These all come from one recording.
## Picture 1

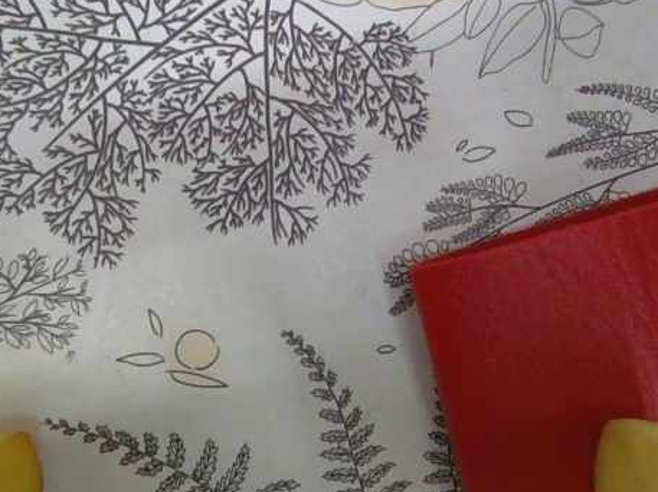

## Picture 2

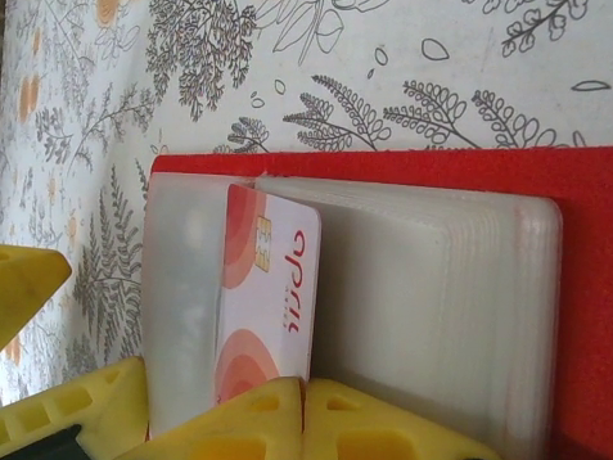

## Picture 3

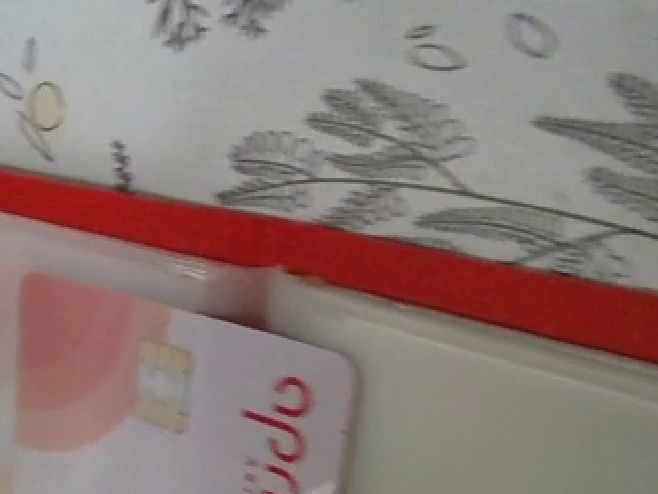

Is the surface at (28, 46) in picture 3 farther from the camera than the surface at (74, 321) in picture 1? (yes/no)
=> Yes
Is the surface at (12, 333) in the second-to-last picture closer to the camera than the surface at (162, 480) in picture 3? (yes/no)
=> No
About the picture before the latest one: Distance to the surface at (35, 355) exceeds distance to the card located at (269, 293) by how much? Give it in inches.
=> Roughly 10 inches
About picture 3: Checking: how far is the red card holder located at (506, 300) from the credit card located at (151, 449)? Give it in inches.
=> Roughly 2 inches
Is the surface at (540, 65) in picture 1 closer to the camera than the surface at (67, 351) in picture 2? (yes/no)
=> Yes
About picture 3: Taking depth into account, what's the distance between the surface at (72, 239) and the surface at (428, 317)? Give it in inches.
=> Roughly 2 inches
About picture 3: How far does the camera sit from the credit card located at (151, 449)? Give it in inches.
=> Roughly 4 inches
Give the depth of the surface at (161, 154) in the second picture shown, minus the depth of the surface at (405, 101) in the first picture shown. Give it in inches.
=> 3 inches
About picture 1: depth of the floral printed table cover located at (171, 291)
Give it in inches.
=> Roughly 4 inches
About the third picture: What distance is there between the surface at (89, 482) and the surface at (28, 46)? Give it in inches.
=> Roughly 3 inches
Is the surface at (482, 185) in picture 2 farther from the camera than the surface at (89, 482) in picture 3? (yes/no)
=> No
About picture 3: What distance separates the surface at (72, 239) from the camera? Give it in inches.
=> Roughly 4 inches
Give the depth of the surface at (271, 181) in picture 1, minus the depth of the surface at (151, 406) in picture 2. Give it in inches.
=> -3 inches
